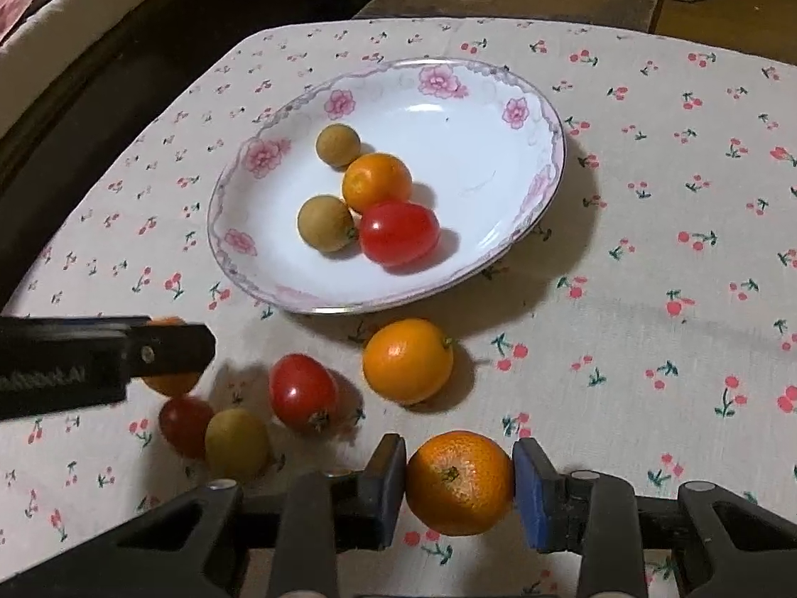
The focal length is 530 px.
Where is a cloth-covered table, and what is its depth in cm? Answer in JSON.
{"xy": [771, 259], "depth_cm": 21.7}
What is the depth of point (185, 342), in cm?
17.2
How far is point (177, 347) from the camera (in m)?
0.167
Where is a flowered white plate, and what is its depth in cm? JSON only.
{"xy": [263, 156], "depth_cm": 28.7}
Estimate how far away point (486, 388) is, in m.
0.214
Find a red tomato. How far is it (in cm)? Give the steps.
Location: (398, 232)
Edge pixels: (360, 246), (437, 221)
Size in pixels = √((437 - 360)² + (246 - 221)²) = 81 px
Physical size ≈ 3.6 cm
Depth = focal length · physical size / size in pixels = 530 · 3.6 / 81 = 23.6 cm
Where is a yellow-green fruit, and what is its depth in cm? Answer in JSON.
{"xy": [236, 444], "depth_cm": 19.9}
